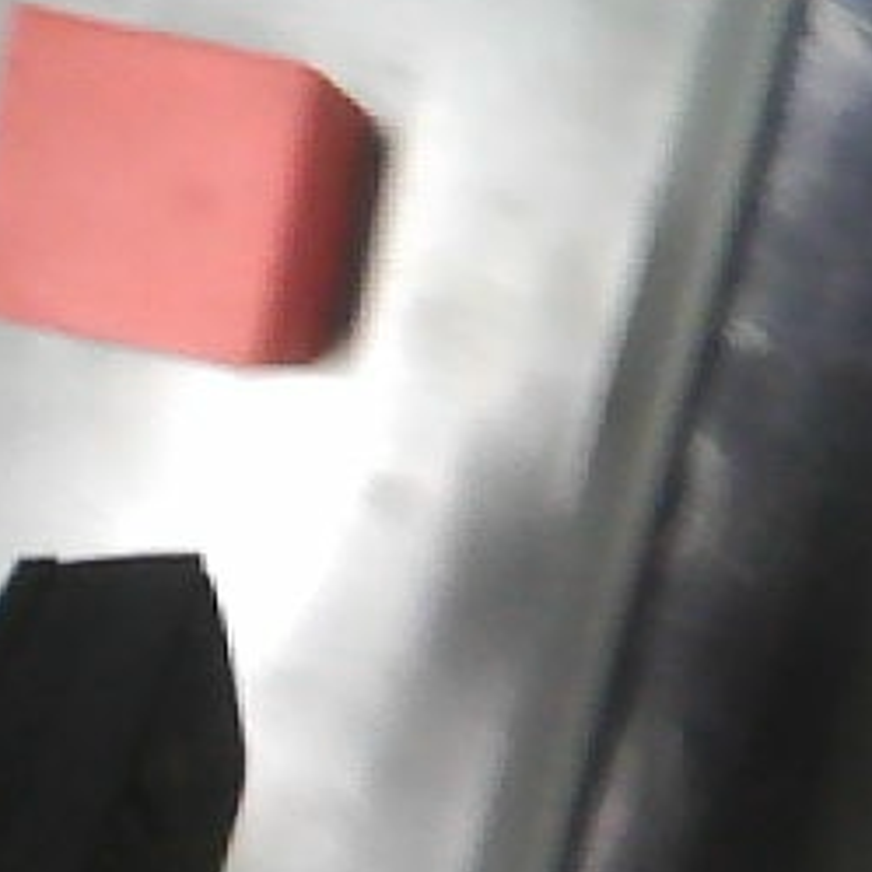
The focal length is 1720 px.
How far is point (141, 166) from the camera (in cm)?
18.5
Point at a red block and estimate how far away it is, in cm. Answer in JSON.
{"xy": [173, 187], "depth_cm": 18.4}
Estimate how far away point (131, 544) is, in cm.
21.7
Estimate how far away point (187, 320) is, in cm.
18.3
